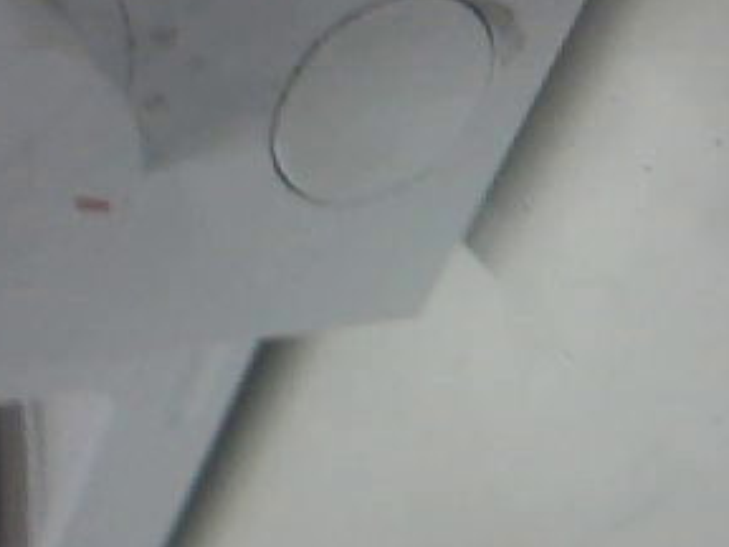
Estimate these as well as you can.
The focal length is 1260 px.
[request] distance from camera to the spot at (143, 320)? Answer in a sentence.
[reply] The distance from the camera to the spot at (143, 320) is 0.179 m.
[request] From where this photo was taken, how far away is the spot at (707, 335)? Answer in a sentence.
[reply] Relative to the camera, the spot at (707, 335) sits at a depth of 0.188 m.
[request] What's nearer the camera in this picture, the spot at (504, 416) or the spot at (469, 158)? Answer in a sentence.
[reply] From the camera's viewpoint, the closer of the spot at (504, 416) and the spot at (469, 158) is the spot at (469, 158).
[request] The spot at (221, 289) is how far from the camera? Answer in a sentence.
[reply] The z-distance from the camera to the spot at (221, 289) is 0.183 m.
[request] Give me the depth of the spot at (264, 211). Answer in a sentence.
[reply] In this image, the depth of the spot at (264, 211) is roughly 0.176 m.
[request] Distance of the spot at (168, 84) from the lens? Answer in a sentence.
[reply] The spot at (168, 84) has a depth from the camera of 0.153 m.
